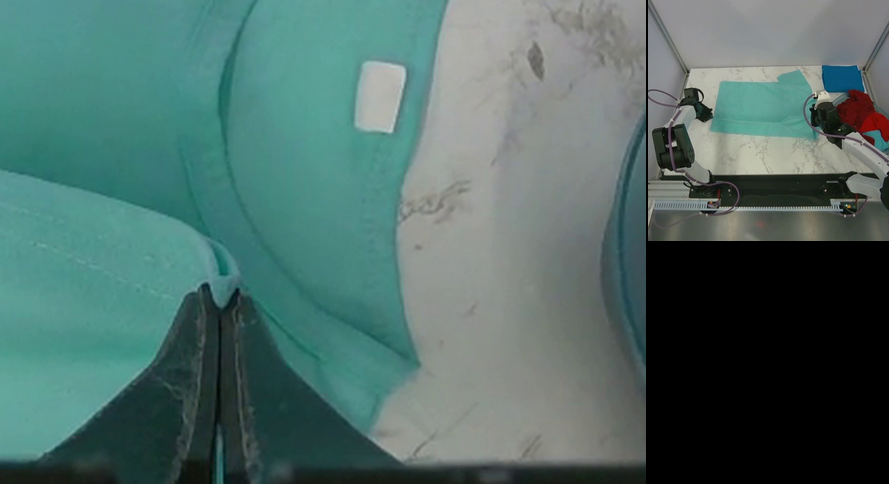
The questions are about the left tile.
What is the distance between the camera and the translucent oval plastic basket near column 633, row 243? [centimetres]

21.9 centimetres.

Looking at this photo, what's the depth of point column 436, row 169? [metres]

0.298 metres.

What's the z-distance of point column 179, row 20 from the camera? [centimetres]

29.3 centimetres.

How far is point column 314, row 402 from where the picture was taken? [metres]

0.097 metres.

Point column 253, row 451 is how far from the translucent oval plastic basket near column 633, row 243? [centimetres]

16.4 centimetres.

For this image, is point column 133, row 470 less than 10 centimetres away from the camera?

Yes.

